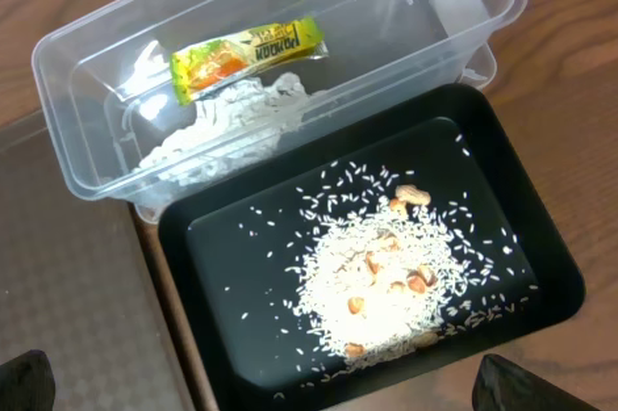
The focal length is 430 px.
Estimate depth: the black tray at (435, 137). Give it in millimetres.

354mm

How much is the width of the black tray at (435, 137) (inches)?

10.8in

